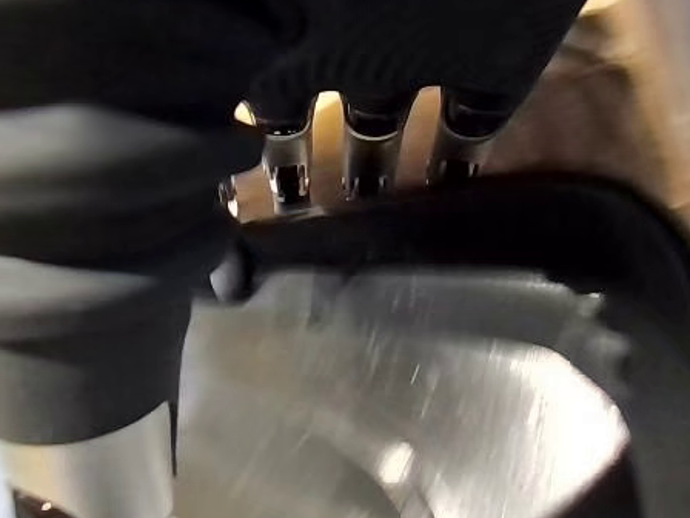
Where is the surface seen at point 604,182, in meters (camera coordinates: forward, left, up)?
(0.123, -0.061, 0.018)

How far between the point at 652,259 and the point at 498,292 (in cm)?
3.5

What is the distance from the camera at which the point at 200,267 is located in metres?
0.062

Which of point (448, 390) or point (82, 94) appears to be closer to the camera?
point (82, 94)

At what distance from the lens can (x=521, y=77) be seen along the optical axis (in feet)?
0.309

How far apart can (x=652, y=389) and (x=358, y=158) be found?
0.285 feet

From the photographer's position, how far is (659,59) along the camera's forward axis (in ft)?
0.443

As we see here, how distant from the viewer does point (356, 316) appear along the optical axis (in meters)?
0.148

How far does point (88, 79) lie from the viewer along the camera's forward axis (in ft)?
0.147

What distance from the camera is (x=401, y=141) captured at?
131mm

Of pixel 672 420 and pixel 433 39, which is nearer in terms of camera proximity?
pixel 433 39

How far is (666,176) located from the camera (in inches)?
4.88

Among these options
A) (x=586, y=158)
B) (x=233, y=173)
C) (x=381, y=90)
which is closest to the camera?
(x=233, y=173)

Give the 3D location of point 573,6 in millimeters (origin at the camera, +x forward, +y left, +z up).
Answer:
(80, -34, 38)

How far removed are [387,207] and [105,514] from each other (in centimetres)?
10.0

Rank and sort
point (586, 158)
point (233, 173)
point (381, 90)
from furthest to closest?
point (586, 158) → point (381, 90) → point (233, 173)

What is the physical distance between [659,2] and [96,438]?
0.169 meters

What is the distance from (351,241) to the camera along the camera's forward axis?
14.5 centimetres

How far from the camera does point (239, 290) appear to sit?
154 mm

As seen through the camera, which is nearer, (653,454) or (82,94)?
(82,94)

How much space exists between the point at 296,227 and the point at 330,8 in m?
0.085

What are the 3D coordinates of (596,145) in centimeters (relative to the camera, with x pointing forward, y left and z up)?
(12.8, -6.2, 2.7)
